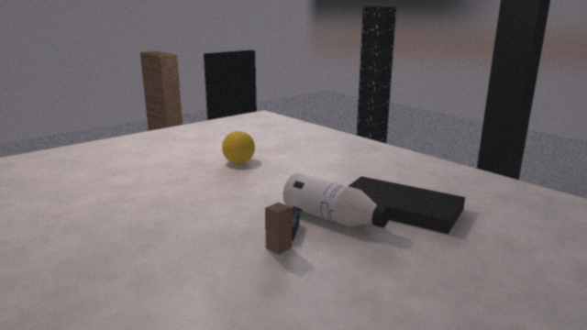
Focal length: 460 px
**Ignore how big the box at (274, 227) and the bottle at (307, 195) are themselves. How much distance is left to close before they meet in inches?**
3

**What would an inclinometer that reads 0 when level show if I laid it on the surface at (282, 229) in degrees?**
90

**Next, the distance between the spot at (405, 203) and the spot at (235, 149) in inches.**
14

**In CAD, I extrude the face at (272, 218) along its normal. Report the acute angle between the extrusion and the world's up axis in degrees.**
90

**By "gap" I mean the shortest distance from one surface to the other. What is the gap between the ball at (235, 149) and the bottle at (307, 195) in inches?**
8

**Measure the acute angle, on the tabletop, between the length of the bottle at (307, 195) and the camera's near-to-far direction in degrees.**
52

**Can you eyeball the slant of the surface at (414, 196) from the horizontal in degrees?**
0

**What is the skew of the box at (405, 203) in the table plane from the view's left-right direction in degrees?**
31

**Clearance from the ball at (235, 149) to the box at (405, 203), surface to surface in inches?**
9

